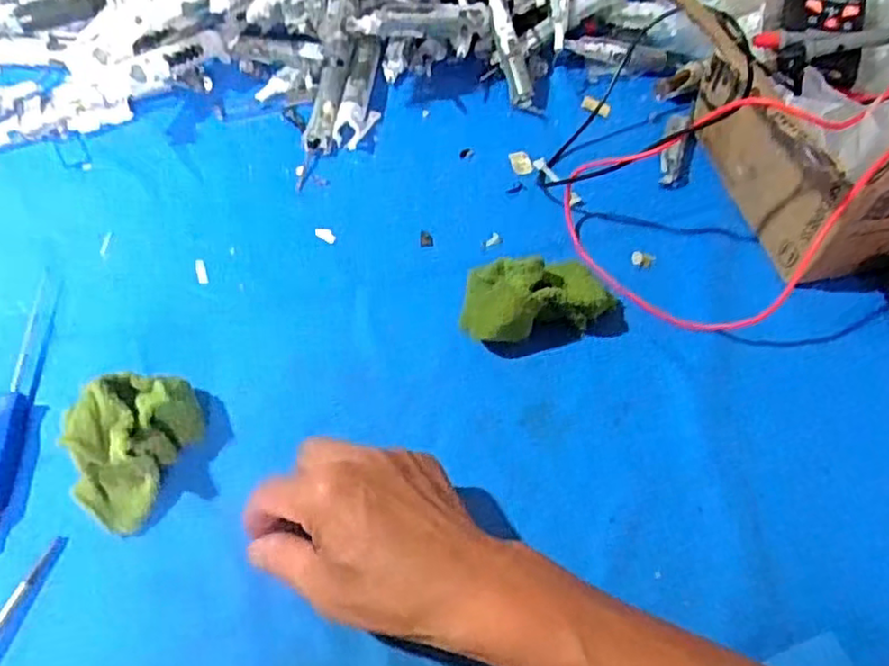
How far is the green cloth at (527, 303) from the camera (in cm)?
46.2
